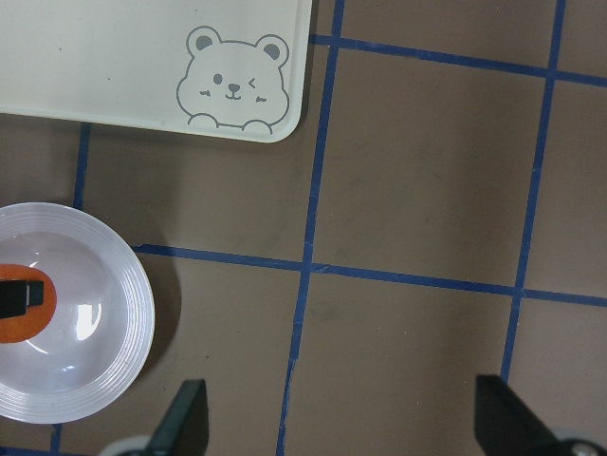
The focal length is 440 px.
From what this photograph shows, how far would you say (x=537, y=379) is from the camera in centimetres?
50.1

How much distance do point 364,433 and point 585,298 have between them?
29.4 cm

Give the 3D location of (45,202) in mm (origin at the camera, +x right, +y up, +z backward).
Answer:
(-279, 23, -462)

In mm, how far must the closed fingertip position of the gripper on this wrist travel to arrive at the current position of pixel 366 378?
355

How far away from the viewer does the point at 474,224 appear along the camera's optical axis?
0.48 m

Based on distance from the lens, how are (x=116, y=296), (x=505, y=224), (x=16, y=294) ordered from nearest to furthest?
(x=16, y=294) < (x=116, y=296) < (x=505, y=224)

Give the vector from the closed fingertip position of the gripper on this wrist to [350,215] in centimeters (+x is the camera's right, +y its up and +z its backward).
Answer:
(3.4, 7.1, -31.8)

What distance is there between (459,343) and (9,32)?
0.58 metres

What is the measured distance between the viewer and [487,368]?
0.50m

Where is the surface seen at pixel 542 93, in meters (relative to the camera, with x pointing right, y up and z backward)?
(0.254, 0.143, -0.476)

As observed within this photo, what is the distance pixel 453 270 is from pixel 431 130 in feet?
0.51

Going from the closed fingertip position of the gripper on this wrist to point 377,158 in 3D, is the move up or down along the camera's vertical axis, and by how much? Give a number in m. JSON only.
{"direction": "up", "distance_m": 0.132}

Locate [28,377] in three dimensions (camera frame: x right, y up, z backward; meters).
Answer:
(-0.294, -0.160, -0.457)

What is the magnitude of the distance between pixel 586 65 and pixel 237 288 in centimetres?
45.2

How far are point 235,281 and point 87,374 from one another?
18.1 centimetres

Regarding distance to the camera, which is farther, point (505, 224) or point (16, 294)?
point (505, 224)

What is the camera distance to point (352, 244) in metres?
0.48

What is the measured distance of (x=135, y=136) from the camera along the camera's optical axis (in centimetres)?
46.0

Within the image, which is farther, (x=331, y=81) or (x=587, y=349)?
(x=587, y=349)

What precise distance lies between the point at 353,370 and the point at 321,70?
0.33 m

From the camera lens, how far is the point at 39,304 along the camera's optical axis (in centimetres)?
38.9

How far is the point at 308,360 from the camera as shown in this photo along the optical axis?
1.598 feet

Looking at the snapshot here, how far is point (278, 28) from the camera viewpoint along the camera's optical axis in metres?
0.46

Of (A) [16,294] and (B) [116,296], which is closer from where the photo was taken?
(A) [16,294]

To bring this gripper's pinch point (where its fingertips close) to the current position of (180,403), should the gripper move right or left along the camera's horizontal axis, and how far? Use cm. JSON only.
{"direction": "left", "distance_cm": 4.9}

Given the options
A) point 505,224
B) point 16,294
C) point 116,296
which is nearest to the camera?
point 16,294

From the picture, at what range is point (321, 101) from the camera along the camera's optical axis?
0.47 meters
